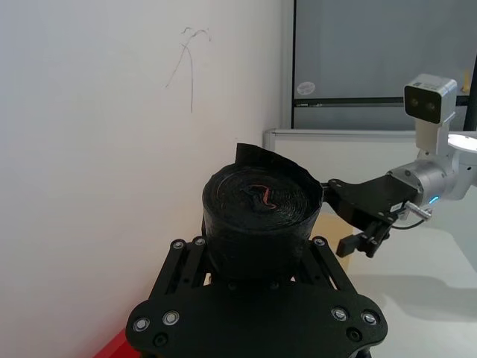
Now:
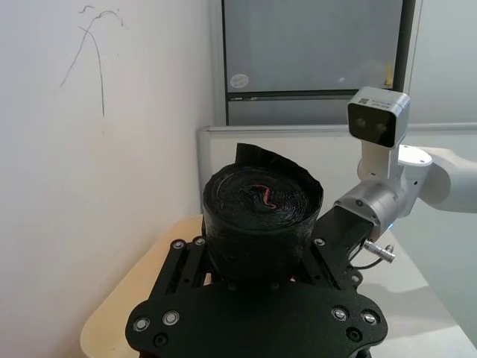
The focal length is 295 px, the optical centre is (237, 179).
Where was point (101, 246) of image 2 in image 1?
[183, 217]
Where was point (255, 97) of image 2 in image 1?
[320, 103]
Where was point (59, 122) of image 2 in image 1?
[163, 115]
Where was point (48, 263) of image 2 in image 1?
[149, 220]
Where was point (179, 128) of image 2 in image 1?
[249, 129]
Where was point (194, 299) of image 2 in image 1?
on the gripper
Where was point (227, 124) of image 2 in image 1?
[292, 127]
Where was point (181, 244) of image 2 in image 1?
on the gripper
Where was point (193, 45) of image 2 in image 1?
[265, 56]
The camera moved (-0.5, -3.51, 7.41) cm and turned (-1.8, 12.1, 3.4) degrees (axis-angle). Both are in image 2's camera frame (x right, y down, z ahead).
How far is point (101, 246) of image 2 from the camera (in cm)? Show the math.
Same point in image 1: (183, 217)
Lens distortion: small
With the camera's turn undone = (183, 217) rotated by (1.8, -12.1, -3.4) degrees = (118, 215)
Shift in y = 215 − 246 = -31 px
Pixels from centre = 215 − 179 = 36 px
Depth = (focal length × move down − pixels from centre × move ahead) ÷ shift = (295 × (-3.51) − 36 × 7.41) ÷ (-31) = (-1035.45 − 266.76) ÷ (-31) = -1302.21 ÷ (-31) = 42.0 cm
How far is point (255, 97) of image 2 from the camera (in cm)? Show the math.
Same point in image 1: (320, 103)
Lens distortion: small
With the camera's turn undone = (320, 103) rotated by (1.8, -12.1, -3.4) degrees = (251, 93)
Shift in x = 251 − 255 = -4 px, too small to triangulate
Depth ≈ 108.6 cm
